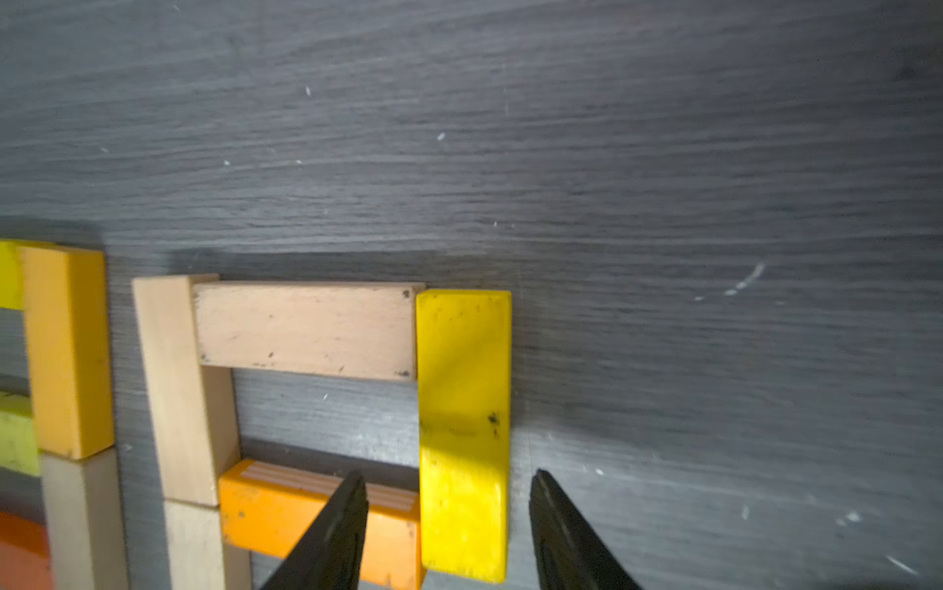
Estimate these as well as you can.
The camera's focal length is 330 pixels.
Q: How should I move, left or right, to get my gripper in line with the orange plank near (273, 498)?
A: left
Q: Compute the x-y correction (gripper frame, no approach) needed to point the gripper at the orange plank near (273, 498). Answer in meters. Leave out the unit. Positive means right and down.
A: [-0.072, 0.035]
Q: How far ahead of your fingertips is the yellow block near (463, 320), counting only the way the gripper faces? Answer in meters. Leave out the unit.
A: 0.022
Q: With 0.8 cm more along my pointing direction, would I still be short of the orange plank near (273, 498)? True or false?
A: true
